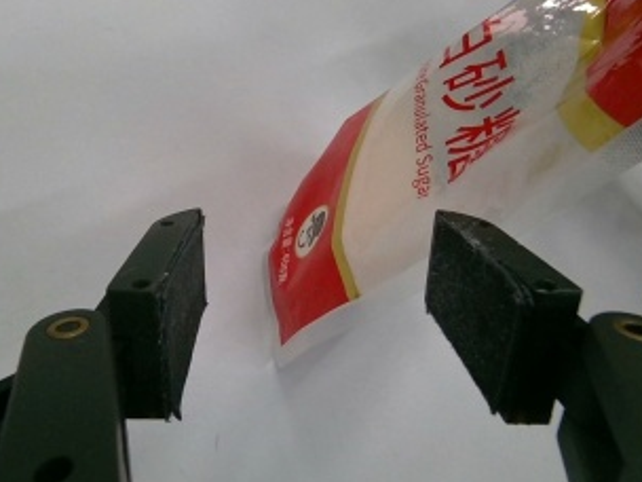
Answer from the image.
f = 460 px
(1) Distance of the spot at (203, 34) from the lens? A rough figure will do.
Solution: about 25 centimeters
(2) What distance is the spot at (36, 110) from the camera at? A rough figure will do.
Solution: about 18 centimeters
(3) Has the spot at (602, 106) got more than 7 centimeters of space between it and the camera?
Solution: yes
